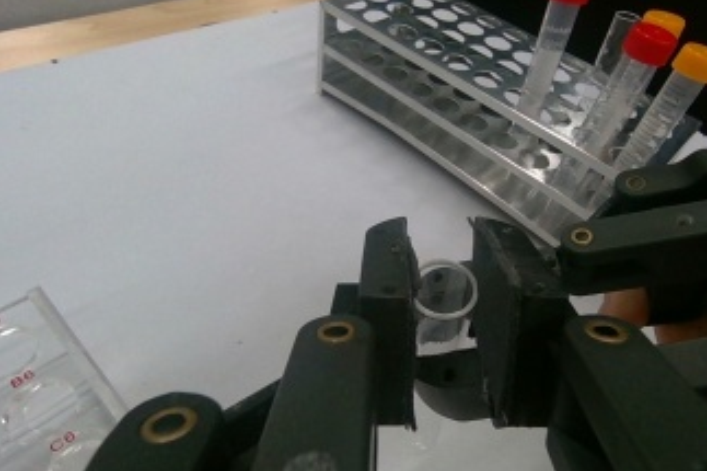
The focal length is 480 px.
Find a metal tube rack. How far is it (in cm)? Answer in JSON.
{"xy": [421, 60], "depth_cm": 29.7}
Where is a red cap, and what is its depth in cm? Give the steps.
Pixel: (651, 42)
Edges: (628, 33), (671, 54)
Apparent size = sqrt((671 - 628)^2 + (54 - 33)^2) = 48 px
Real size ≈ 2.1 cm
Distance from the camera = focal length * real size / apparent size = 480 * 2.1 / 48 = 21.0 cm
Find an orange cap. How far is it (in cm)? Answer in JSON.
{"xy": [699, 62], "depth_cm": 22.4}
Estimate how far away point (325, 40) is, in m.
0.342
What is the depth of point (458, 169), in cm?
31.8
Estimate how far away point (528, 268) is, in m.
0.087
